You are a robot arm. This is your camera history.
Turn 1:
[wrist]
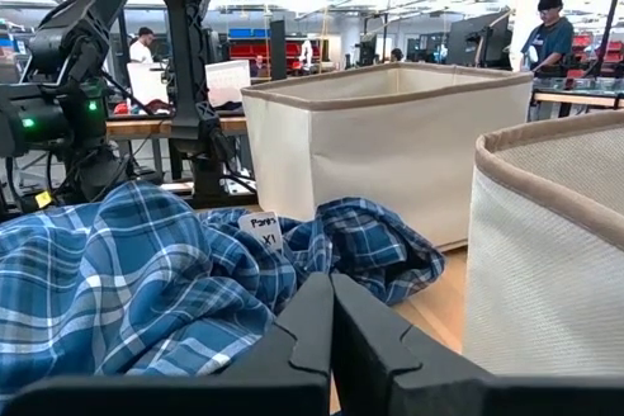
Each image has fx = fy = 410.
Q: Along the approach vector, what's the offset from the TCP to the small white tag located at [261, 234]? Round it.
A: Projected onto the approach axis, the distance from the fingertips to the small white tag located at [261, 234] comes to 22 centimetres.
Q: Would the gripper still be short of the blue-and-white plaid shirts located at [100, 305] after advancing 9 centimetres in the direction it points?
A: No
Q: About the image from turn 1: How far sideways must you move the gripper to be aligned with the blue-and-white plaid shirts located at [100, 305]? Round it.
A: To line the gripper up with the blue-and-white plaid shirts located at [100, 305], it needs to move 10 centimetres to the left.
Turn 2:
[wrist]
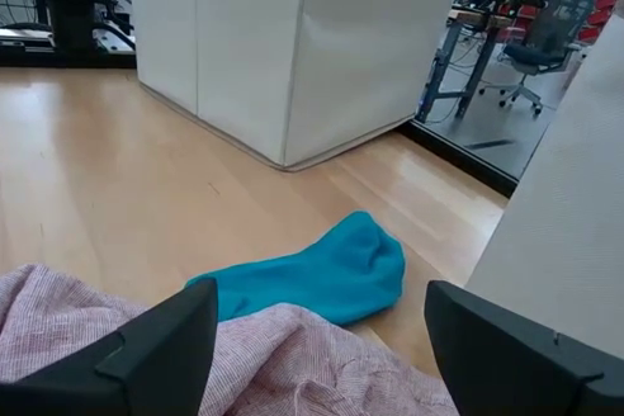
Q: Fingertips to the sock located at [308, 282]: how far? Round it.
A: The straight-line distance between the gripper tips and the sock located at [308, 282] is 18 centimetres.
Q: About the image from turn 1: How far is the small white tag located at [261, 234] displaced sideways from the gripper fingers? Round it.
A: Compared with the fingertips, the small white tag located at [261, 234] sits off to the side by 4 centimetres to the left.
